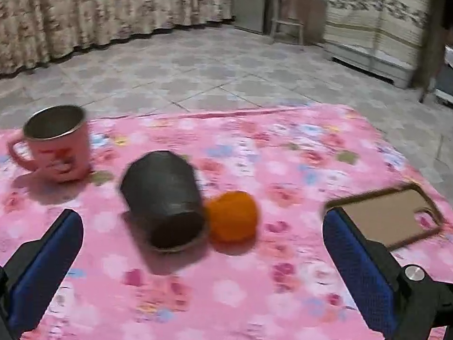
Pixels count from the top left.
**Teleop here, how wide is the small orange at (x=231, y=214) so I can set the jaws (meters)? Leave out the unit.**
0.042

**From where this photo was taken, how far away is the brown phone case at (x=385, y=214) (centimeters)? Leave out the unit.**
26.1

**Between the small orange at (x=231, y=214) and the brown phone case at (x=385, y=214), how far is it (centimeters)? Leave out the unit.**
17.5

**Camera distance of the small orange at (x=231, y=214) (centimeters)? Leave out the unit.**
23.5

